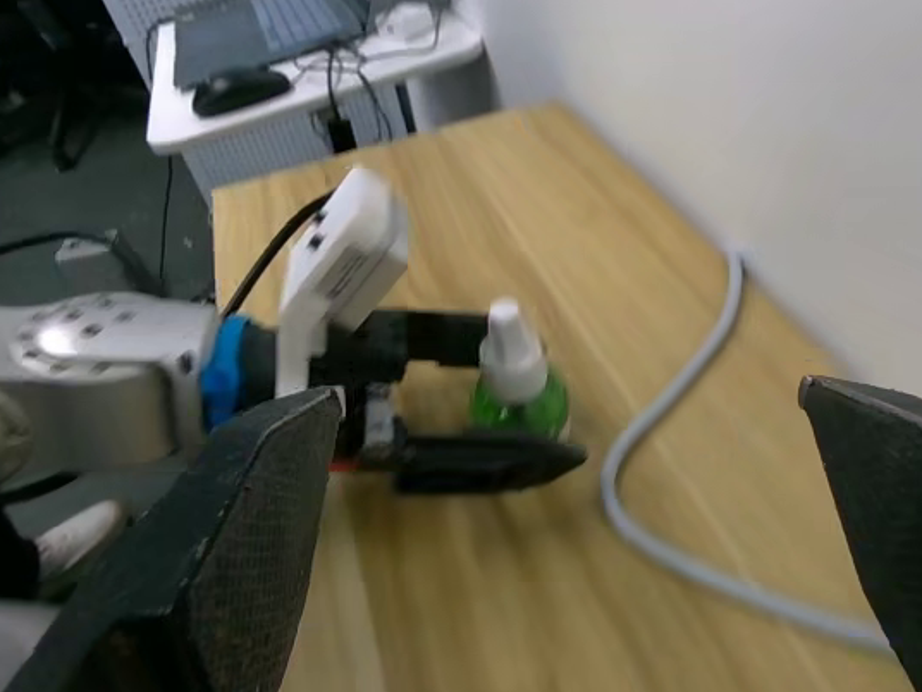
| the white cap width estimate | 0.03 m. |
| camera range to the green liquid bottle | 0.29 m. |
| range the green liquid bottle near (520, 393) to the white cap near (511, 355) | 0.02 m. |
